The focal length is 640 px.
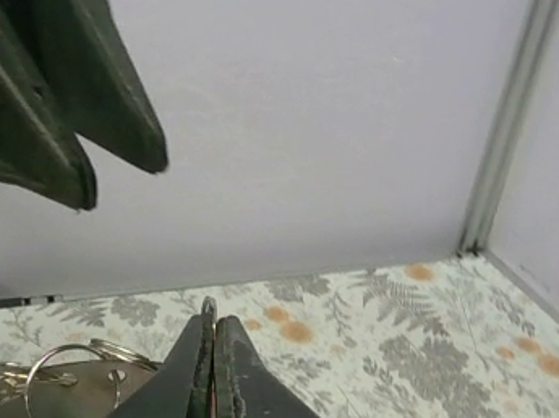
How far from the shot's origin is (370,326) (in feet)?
2.580

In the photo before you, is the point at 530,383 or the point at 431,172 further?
the point at 431,172

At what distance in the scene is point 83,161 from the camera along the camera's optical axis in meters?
0.154

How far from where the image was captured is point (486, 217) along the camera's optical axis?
998 mm

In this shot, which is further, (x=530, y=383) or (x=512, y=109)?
(x=512, y=109)

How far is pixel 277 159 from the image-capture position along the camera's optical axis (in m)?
0.851

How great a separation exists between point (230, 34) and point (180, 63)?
0.221 feet

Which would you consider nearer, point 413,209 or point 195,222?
point 195,222

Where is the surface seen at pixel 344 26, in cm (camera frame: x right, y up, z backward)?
(7.7, 22.0, -79.5)

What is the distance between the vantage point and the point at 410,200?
960 millimetres

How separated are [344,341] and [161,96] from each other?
36.3 cm

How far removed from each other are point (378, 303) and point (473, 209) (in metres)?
0.267

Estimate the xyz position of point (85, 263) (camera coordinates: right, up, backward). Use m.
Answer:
(-0.259, -0.072, -0.825)

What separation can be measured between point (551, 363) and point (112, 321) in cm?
52.2

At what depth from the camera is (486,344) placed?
2.577 ft

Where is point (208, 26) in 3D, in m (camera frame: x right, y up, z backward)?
(-0.083, 0.208, -0.736)

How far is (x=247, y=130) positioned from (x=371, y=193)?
0.223 meters

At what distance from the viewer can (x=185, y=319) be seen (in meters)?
0.755

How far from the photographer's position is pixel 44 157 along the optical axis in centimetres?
15.6

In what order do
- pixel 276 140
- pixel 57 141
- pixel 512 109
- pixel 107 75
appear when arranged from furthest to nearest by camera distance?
pixel 512 109 > pixel 276 140 > pixel 107 75 > pixel 57 141

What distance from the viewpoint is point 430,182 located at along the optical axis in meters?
0.956

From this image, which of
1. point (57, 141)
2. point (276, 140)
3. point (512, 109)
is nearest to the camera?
point (57, 141)

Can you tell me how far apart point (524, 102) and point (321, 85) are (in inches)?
11.74
